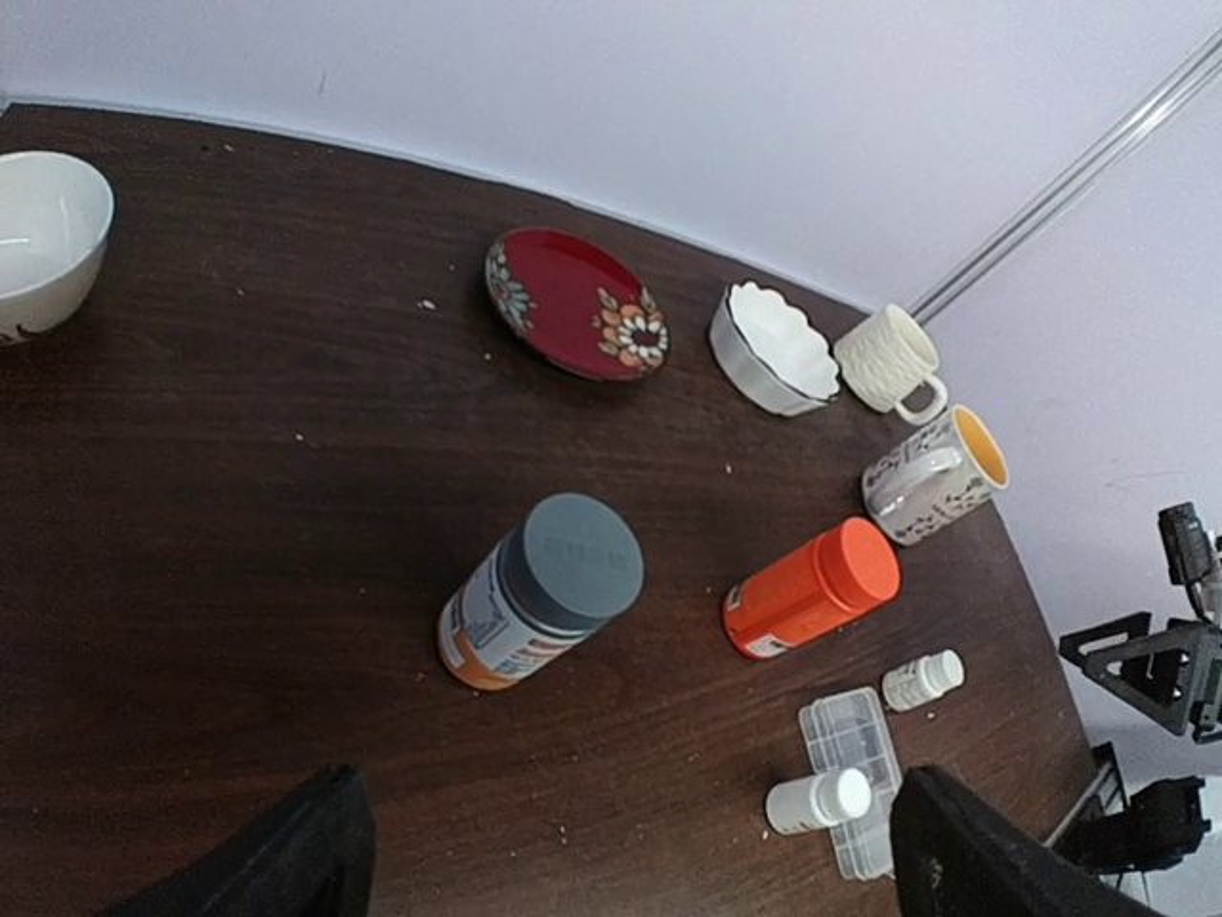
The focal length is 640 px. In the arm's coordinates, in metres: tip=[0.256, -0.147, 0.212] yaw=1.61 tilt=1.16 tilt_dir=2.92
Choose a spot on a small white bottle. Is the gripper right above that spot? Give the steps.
Small white bottle: pixel (825, 801)
Spot straight below the gripper: (387, 850)
Error right in the picture ≈ 0.220 m
Error up in the picture ≈ 0.037 m
Picture right, in the arm's axes = (cos(yaw), sin(yaw)) = (cos(1.61), sin(1.61)) = (-0.039, 0.999)
Picture up, in the arm's axes = (-sin(yaw), cos(yaw)) = (-0.999, -0.039)
Move = error right · picture right + error up · picture up = 0.220 · (-0.039, 0.999) + 0.037 · (-0.999, -0.039) = (-0.046, 0.218) m
Target = tip + move = (0.256, -0.147) + (-0.046, 0.218) = (0.210, 0.071) m
Distance to move = √((-0.046)² + 0.218²) = 0.223 m
Lined up (within 0.02 m)? 0.223 ≥ 0.02, so no
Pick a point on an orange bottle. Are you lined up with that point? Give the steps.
Orange bottle: pixel (842, 574)
Spot straight below the gripper: (387, 850)
Error right in the picture ≈ 0.193 m
Error up in the picture ≈ 0.150 m
Picture right, in the arm's axes = (cos(yaw), sin(yaw)) = (cos(1.61), sin(1.61)) = (-0.039, 0.999)
Picture up, in the arm's axes = (-sin(yaw), cos(yaw)) = (-0.999, -0.039)
Move = error right · picture right + error up · picture up = 0.193 · (-0.039, 0.999) + 0.150 · (-0.999, -0.039) = (-0.157, 0.187) m
Target = tip + move = (0.256, -0.147) + (-0.157, 0.187) = (0.099, 0.040) m
Distance to move = √((-0.157)² + 0.187²) = 0.244 m
Lined up (within 0.02 m)? 0.244 ≥ 0.02, so no
